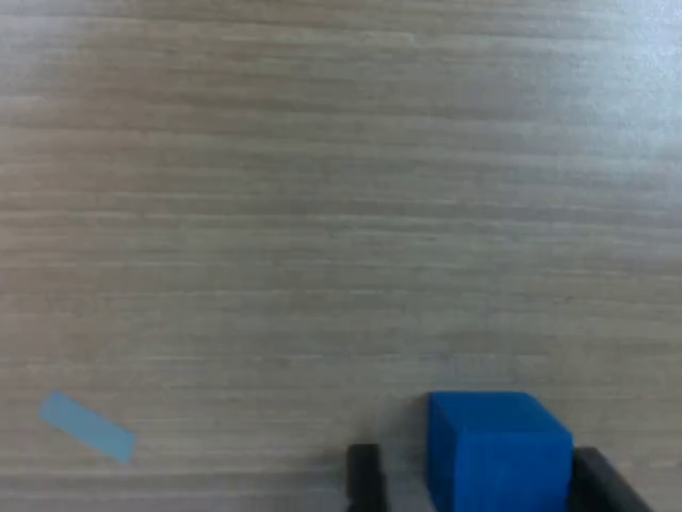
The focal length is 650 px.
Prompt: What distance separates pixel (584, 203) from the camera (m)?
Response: 0.159 meters

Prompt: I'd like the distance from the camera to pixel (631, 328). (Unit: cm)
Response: 16.5 centimeters

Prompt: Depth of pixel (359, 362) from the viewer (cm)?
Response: 16.0 centimeters

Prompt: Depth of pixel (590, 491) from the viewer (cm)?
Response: 14.1 centimeters

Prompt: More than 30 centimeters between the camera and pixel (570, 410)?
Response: no

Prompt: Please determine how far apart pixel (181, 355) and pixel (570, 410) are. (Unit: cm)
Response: 9.8 centimeters

